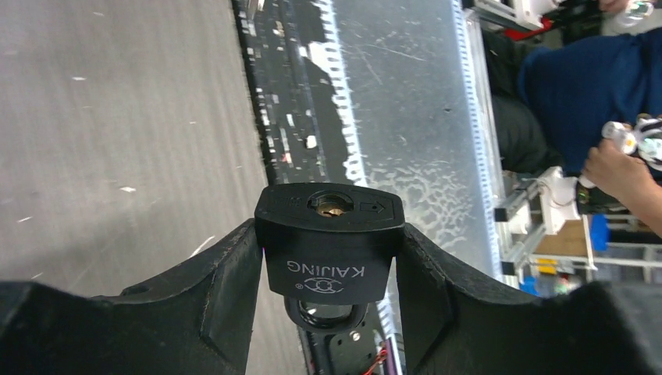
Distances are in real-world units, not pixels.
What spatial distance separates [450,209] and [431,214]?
0.062m

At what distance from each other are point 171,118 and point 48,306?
0.250 meters

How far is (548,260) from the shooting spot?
3.170 meters

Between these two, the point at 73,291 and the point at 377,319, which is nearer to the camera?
the point at 73,291

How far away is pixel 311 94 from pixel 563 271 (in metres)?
3.685

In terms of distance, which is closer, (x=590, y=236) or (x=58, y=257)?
(x=58, y=257)

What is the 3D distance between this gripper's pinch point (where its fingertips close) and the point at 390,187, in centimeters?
31.1

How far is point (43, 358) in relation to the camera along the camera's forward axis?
0.038m

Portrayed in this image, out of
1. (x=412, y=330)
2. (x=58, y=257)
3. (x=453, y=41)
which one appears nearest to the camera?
(x=412, y=330)

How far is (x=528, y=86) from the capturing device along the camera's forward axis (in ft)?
3.108

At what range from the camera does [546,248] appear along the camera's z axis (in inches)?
122.45

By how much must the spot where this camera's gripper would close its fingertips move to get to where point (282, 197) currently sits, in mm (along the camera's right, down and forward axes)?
(-16, -15, -19)

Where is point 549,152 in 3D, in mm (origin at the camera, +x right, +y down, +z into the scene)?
(631, -106, 962)

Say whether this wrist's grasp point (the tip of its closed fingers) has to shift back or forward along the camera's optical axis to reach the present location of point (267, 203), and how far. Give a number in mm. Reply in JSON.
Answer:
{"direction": "back", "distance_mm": 21}

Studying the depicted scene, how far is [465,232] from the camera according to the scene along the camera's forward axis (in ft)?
1.951

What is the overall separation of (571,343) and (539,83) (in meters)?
1.087

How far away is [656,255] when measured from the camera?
2746mm

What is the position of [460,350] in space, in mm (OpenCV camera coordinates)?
(26, 32, 67)

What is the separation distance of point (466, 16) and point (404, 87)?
294mm

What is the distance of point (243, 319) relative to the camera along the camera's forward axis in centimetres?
11.0

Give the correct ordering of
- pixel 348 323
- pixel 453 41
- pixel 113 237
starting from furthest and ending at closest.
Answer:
pixel 453 41 > pixel 113 237 > pixel 348 323

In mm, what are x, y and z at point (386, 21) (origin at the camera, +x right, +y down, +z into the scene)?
(78, -234, 468)

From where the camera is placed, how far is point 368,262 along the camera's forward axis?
0.418ft

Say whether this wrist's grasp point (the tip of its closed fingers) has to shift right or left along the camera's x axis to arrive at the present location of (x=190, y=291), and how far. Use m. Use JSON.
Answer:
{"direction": "left", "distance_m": 0.028}

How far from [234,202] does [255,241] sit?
176 millimetres

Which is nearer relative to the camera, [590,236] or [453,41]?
[453,41]

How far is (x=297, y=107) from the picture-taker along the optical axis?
34.8cm
